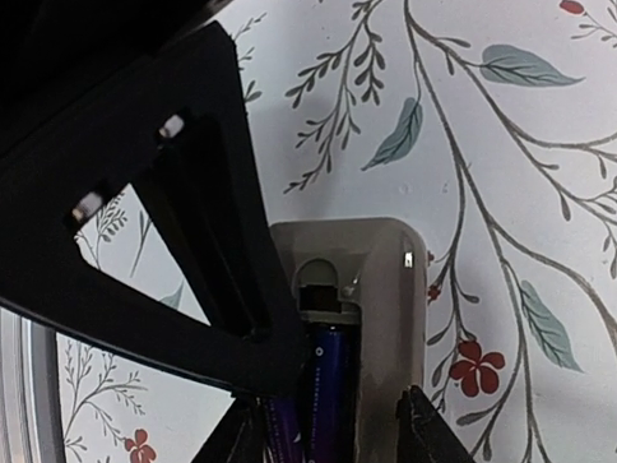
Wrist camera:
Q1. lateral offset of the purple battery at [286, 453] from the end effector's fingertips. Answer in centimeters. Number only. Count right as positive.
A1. -1.0

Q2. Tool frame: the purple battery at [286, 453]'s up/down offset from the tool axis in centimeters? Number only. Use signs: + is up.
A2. -1.2

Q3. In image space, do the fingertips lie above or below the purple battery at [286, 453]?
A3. above

